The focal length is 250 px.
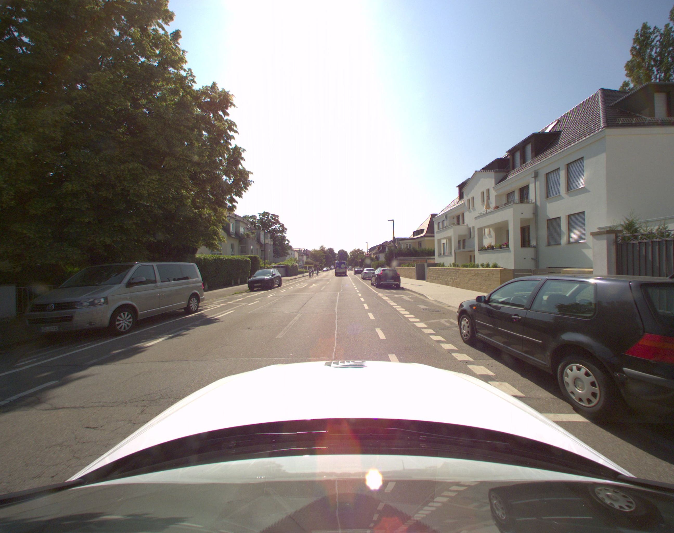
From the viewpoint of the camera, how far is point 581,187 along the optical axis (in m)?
13.9

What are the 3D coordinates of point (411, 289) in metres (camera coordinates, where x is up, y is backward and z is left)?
(-1.56, -16.13, -4.46)

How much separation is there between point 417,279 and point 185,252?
65.9 feet

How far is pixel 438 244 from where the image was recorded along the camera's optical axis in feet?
102

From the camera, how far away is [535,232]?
57.0 ft

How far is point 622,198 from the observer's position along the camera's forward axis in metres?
12.5

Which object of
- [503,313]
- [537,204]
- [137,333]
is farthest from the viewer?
[537,204]

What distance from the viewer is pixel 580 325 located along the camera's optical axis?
2700 mm

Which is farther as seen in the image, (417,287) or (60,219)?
(417,287)

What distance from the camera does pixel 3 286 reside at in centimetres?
800

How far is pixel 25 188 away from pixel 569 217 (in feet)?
79.3

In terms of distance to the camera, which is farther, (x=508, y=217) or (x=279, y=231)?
(x=279, y=231)

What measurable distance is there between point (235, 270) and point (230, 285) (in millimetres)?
1505

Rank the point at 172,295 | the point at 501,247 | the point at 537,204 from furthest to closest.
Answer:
1. the point at 501,247
2. the point at 537,204
3. the point at 172,295

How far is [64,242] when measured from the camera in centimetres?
897

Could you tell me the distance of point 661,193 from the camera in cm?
1252

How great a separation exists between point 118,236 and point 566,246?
22.4 meters

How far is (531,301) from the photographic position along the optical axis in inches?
134

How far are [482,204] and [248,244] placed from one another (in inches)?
1218

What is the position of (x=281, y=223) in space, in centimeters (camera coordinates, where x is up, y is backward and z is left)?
(960, -5914, 1422)

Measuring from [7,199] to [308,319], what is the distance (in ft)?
29.9

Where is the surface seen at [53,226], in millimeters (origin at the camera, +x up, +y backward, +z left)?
(1347, -8853, 10108)

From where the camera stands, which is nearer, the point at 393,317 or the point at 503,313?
the point at 503,313
